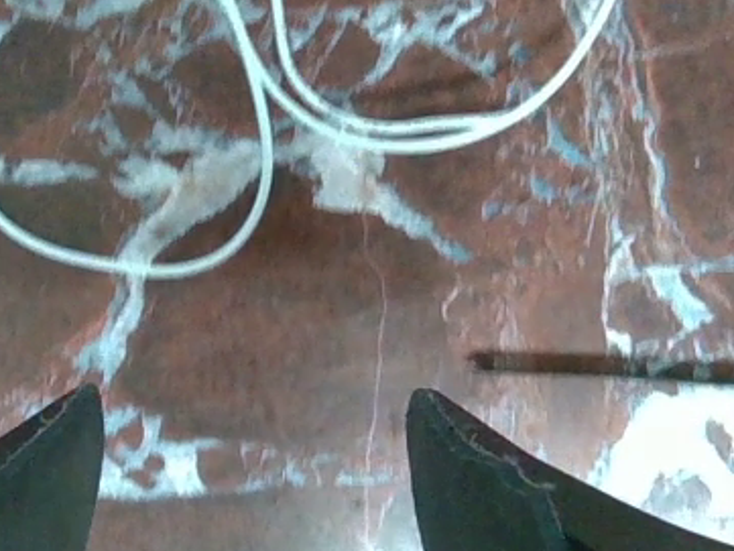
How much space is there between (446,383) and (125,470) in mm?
76

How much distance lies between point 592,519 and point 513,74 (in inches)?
3.94

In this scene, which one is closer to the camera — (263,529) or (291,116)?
(291,116)

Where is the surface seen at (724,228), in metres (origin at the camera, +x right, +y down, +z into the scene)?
(0.072, -0.009, 0.174)

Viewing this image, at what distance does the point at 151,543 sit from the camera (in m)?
0.182

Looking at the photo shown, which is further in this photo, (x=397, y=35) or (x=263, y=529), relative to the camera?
(x=263, y=529)

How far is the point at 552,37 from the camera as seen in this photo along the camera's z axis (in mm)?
162

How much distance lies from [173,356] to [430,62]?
0.081 m

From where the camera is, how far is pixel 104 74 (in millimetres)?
155

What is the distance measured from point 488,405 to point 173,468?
72 millimetres

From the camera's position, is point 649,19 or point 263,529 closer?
point 649,19

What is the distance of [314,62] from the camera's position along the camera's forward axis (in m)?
0.159

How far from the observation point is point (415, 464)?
0.460 feet

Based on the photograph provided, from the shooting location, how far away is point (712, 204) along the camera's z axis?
17.3cm

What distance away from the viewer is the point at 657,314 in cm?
17.7

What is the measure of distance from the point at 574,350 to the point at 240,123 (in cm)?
8.6

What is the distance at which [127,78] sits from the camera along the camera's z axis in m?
0.156

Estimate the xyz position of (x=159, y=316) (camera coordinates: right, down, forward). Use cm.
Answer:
(-4.5, 0.9, 16.9)

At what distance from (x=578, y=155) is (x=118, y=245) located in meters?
0.096

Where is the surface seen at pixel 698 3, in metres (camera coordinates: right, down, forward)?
(0.062, -0.052, 0.163)

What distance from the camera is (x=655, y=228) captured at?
0.173 m
